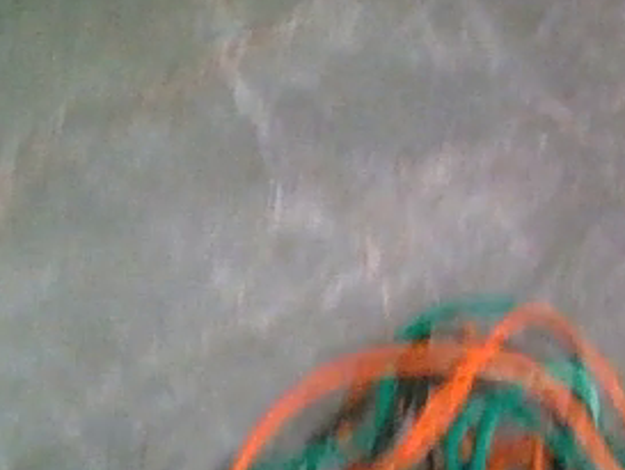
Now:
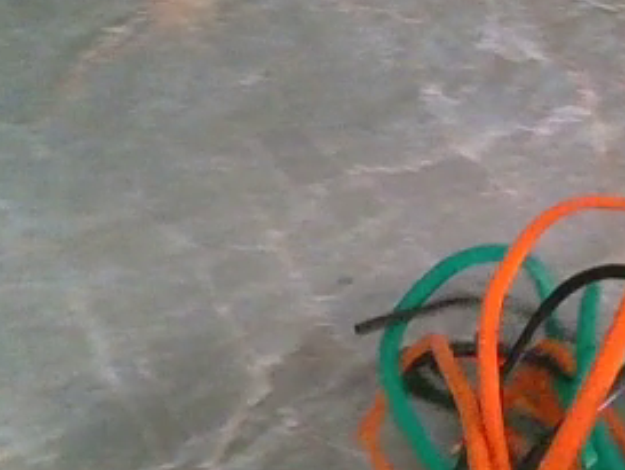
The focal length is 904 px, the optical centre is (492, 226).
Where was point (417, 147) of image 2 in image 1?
[209, 325]
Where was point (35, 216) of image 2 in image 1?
out of view
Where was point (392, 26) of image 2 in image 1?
[181, 213]
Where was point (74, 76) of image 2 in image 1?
out of view
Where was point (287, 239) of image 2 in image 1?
[84, 426]
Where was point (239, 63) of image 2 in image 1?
[32, 264]
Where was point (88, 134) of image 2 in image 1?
out of view
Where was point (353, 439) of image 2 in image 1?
out of view
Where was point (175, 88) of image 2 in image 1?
out of view
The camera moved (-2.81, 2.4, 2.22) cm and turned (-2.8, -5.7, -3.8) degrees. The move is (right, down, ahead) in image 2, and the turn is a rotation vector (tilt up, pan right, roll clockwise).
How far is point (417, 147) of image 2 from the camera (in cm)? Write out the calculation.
Match in image 1: (209, 325)
Lens distortion: small
With the camera's turn undone = (209, 325) rotated by (2.8, 5.7, 3.8) degrees = (302, 263)
Shift in y = 263 - 147 = 116 px
Pixels from centre = 263 - 226 = 37 px
Depth = (focal length * move down - pixels from centre * move ahead) / shift = (904 * 2.4 - 37 * 2.22) / 116 = (2169.6 - 82.14) / 116 = 2087.46 / 116 = 18.0 cm
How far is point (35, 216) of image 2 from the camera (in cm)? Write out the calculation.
Match in image 1: out of view, so can't triangulate
Depth ≈ 15.4 cm
